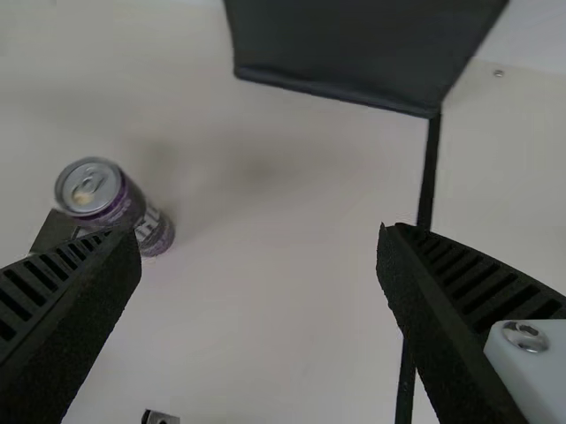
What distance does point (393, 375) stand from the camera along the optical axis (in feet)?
1.241

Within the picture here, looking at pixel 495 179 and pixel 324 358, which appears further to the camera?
pixel 495 179

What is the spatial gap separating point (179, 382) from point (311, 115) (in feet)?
1.225

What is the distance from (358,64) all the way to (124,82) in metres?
0.336

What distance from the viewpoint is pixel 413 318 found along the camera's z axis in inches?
3.42

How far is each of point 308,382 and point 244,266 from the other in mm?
147

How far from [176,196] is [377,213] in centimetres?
25.8

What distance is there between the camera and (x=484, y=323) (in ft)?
0.235

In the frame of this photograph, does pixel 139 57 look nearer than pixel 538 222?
No

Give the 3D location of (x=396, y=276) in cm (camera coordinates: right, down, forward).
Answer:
(3.3, 1.9, 10.0)

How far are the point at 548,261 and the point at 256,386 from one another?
0.379 m

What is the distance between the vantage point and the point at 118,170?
29.6cm

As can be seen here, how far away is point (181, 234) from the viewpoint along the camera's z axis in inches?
16.95

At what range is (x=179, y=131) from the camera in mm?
479

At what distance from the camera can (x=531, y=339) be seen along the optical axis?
2.42 inches

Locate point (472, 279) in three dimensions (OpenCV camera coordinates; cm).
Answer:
(4.5, 1.6, 8.1)

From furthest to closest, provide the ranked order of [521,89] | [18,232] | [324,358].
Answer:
1. [521,89]
2. [18,232]
3. [324,358]

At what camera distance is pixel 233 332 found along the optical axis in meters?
0.392

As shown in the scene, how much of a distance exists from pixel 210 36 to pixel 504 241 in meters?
0.509

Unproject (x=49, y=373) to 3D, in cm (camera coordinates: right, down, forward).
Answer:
(-4.6, 3.2, 6.8)

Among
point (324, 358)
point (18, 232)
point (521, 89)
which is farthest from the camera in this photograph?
point (521, 89)

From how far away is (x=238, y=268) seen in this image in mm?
416
